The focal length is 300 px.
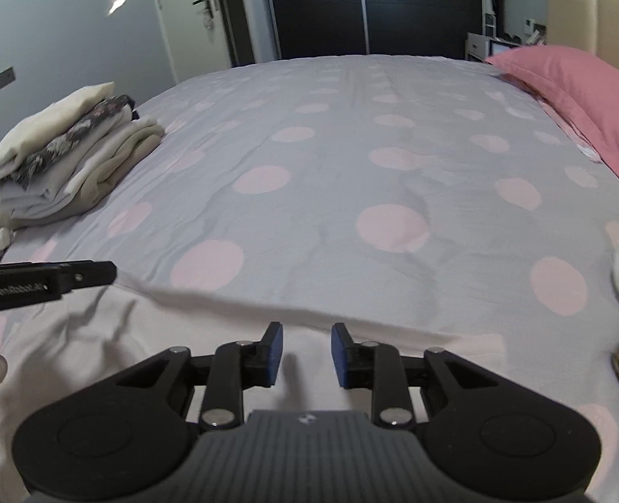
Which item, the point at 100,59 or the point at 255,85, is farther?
the point at 100,59

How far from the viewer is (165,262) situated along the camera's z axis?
0.288m

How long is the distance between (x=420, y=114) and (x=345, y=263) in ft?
1.390

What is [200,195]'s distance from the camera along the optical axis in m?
0.373

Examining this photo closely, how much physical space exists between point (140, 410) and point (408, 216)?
0.953 ft

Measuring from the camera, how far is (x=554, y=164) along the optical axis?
1.192 ft

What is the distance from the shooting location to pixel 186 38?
179.7 centimetres

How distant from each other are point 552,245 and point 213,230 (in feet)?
1.203

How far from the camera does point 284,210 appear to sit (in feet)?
1.072

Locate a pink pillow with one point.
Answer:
(575, 99)

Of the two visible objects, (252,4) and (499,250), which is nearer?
(499,250)

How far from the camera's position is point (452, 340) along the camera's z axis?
173 millimetres

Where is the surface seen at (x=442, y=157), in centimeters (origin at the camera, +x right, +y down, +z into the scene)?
(18.9, -13.5, 38.8)

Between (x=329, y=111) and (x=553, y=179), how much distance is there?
430 millimetres

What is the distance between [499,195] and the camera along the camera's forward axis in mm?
313

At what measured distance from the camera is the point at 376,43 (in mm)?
1819

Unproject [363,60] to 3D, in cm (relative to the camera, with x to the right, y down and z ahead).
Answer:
(21.8, -78.1, 104.8)

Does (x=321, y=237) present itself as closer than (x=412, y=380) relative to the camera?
No
